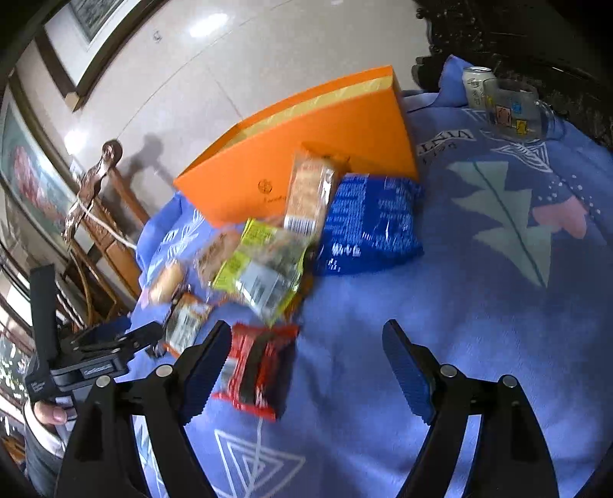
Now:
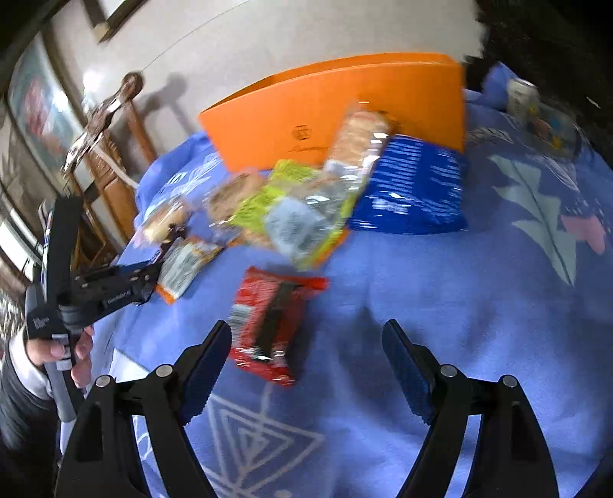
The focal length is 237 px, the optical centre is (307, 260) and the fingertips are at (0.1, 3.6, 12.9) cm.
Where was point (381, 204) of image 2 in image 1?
[337, 249]
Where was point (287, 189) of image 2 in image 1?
[251, 254]
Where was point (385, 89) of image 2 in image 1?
[329, 130]
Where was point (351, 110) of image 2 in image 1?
[300, 160]
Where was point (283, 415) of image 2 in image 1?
[273, 443]
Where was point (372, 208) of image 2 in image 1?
[330, 254]
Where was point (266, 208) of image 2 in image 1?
[236, 274]
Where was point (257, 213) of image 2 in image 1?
[231, 278]
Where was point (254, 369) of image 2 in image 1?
[245, 408]
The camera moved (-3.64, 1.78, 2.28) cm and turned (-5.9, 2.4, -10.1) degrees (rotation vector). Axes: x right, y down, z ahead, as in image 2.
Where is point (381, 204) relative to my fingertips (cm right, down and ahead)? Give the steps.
Match in image 1: (337, 249)
Lens distortion: too large to triangulate
Estimated depth ≈ 17.3 cm
Right of the camera ≈ 5.7 cm
Down from the camera ≈ -4.4 cm
Offset = (right, down, depth) - fingertips = (5.7, -4.4, 17.3) - (0.1, 3.6, 12.9) = (5.6, -8.0, 4.4) cm
Is that point where the fingertips would close? no
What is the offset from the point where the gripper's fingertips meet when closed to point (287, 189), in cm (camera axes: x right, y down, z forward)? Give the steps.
Match in image 1: (251, 254)
Lens distortion: small
Without the rotation = (251, 254) rotated by (5.9, -2.4, 10.1) degrees = (244, 218)
Shift in x = 244 - 287 = -43 px
Pixels from centre = 244 - 307 = -63 px
Depth = (focal length * move right - pixels from centre * move ahead) / shift = (237 * (-3.64) - (-63) * 2.28) / (-43) = (-862.68 - (-143.64)) / (-43) = -719.04 / (-43) = 16.7 cm
Right of the camera ≈ -1.5 cm
Down from the camera ≈ -5.2 cm
Offset = (right, down, depth) - fingertips = (-1.5, -5.2, 16.7) - (0.1, 3.6, 12.9) = (-1.6, -8.8, 3.8) cm
Is that point where the fingertips would close? no
